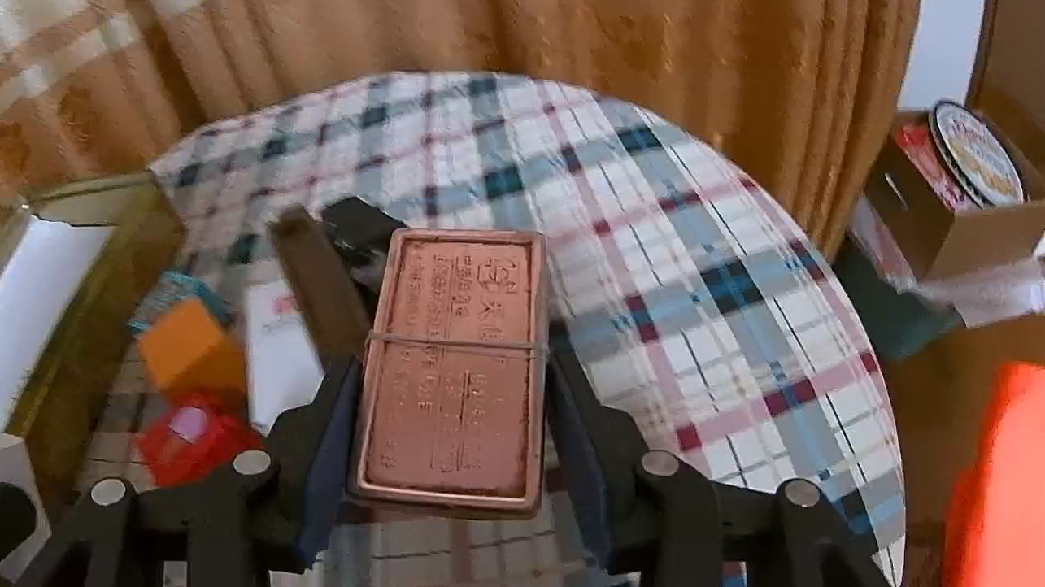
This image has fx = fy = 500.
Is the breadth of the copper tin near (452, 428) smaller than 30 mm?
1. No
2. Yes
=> 1
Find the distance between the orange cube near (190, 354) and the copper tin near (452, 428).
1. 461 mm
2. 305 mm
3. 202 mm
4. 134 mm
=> 4
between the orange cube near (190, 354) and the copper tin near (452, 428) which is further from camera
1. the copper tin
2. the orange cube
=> 2
